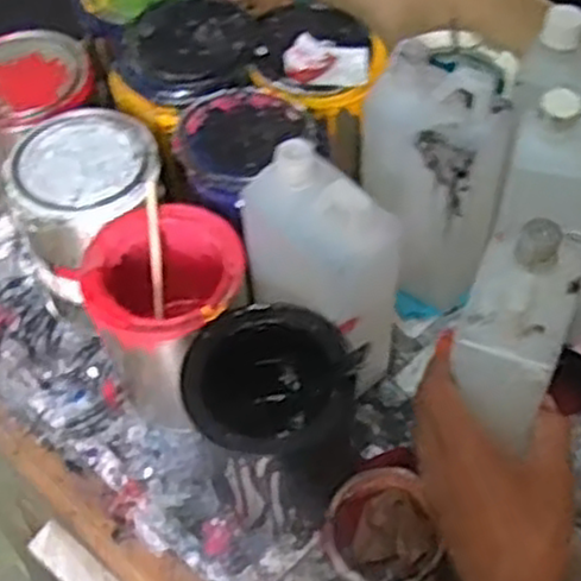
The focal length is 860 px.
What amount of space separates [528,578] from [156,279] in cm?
32.3

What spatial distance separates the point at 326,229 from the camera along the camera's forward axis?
52.2 centimetres

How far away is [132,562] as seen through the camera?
0.597 meters

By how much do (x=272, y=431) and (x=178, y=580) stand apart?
0.124 metres

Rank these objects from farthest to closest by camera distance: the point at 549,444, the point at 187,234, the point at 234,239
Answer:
1. the point at 187,234
2. the point at 234,239
3. the point at 549,444

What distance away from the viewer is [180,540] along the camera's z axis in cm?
60.4

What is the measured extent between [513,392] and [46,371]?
0.388 m

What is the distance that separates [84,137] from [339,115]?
19.0 cm

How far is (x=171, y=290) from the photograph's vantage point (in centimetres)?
64.8

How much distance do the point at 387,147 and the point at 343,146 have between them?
0.073m

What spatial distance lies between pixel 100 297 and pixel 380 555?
0.834 ft

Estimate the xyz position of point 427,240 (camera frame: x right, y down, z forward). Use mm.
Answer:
(104, -38, 653)

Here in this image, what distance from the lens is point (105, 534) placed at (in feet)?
1.996

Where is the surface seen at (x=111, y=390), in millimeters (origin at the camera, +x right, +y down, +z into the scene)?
(-138, 77, 672)

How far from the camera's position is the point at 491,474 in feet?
1.445

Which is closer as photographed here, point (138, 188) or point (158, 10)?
point (138, 188)

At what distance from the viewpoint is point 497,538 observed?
42.7 cm

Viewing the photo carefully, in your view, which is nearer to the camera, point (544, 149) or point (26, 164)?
point (544, 149)

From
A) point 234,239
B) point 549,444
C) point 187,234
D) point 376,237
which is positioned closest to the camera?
point 549,444

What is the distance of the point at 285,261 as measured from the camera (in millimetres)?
558

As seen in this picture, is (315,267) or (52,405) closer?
(315,267)

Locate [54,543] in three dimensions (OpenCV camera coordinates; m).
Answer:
(-0.165, 0.177, 0.607)

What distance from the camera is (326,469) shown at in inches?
21.94
